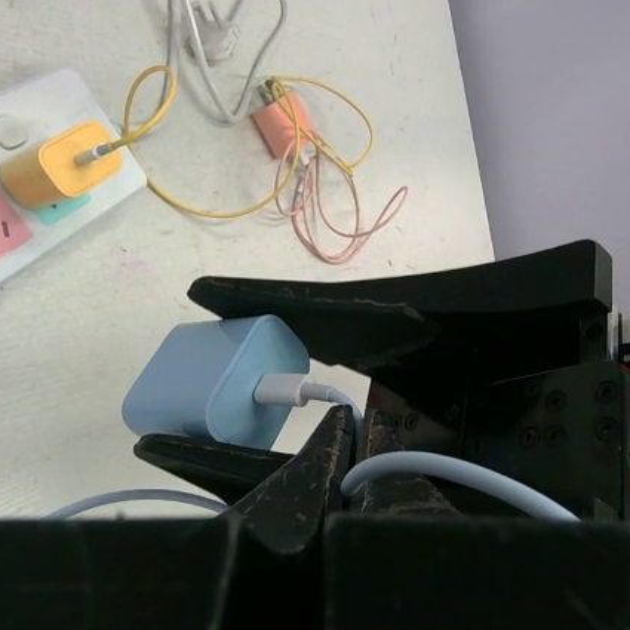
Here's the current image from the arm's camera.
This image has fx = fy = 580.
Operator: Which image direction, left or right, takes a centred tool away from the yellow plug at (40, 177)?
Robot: right
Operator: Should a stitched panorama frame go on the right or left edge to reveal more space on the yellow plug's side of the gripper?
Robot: left
